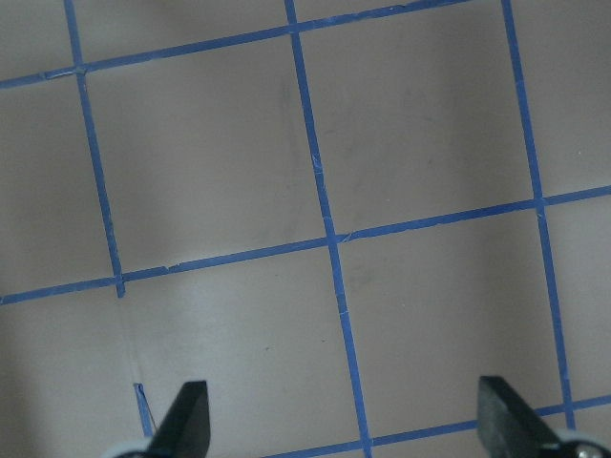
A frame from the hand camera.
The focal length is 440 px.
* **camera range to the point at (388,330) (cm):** 50.8
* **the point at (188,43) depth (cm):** 49.0
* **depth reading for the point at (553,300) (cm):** 50.6
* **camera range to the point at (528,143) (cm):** 49.7
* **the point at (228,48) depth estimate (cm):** 49.1
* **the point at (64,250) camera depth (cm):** 50.0
